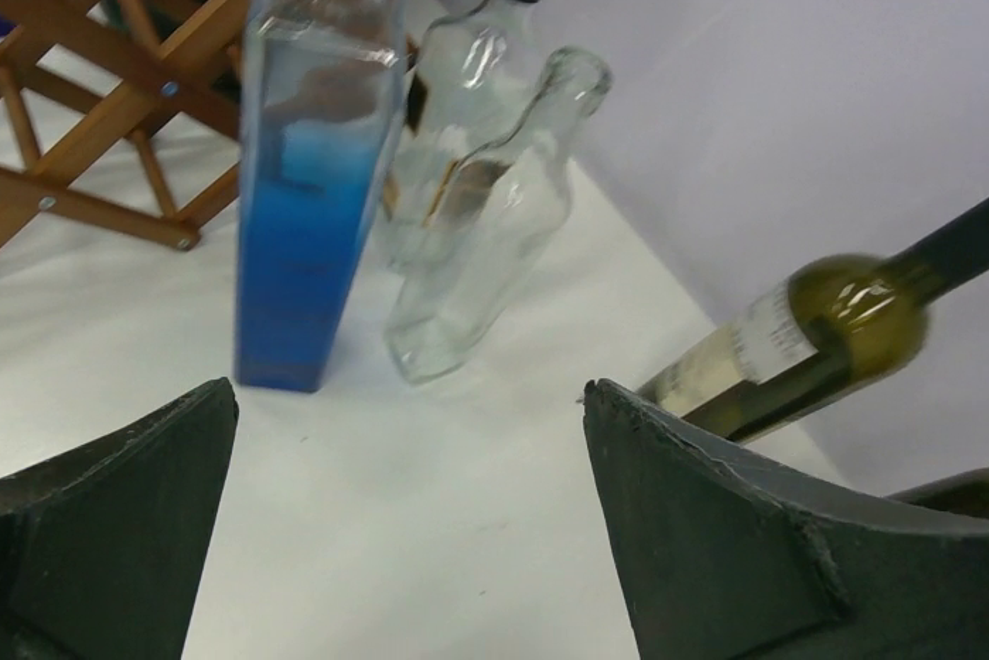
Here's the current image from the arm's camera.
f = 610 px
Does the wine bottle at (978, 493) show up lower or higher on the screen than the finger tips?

lower

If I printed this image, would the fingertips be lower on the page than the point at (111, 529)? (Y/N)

N

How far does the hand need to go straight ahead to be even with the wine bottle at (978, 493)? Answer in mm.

around 45 millimeters

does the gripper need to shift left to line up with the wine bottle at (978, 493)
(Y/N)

N

